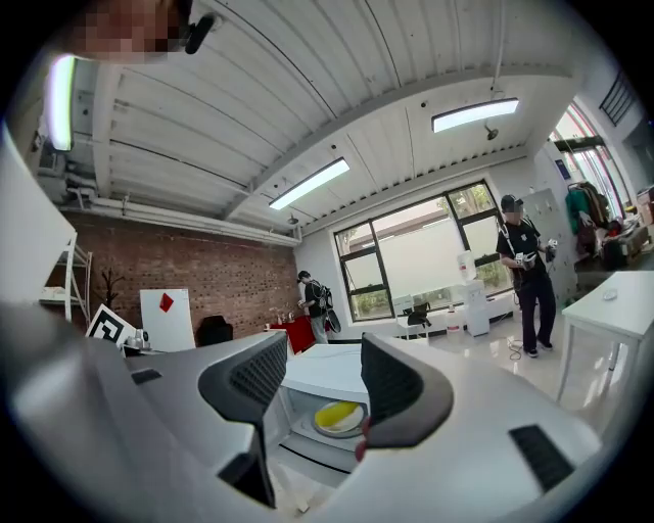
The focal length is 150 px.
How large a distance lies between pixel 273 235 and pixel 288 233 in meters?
0.852

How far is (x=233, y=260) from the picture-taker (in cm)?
265.0

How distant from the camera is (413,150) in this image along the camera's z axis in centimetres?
185.0

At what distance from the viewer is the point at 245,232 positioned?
2.695m

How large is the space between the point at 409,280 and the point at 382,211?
5.111 feet

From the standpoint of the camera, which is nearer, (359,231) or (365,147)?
(365,147)

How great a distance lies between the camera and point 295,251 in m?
4.079

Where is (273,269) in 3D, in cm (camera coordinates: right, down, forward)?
(-120.2, 19.7, 338.3)

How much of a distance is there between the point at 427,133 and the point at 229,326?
159.56 inches

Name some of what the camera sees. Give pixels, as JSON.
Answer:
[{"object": "round dish", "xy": [339, 434]}]

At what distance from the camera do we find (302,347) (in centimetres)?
259.1

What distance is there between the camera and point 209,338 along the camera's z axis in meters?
1.805

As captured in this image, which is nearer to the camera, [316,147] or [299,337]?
[316,147]

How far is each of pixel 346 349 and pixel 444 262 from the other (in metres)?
3.069

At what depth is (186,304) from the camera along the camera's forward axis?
4.318 feet

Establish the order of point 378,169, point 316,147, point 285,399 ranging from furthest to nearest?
point 378,169 > point 316,147 > point 285,399

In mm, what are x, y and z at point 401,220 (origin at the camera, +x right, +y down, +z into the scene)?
(1604, -869, 3073)

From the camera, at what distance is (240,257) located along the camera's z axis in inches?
109.94
